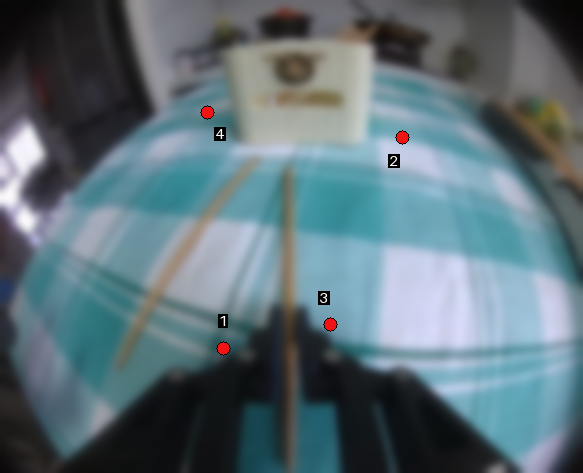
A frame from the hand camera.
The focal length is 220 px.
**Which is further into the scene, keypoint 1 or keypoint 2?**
Keypoint 2 is more distant.

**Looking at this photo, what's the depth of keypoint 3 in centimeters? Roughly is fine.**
It's about 12 cm away.

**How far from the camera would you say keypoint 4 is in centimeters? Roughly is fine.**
Approximately 36 cm.

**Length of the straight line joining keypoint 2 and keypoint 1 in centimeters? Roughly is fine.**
Best guess: 31 cm.

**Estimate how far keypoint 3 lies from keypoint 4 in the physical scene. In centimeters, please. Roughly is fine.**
approx 43 cm

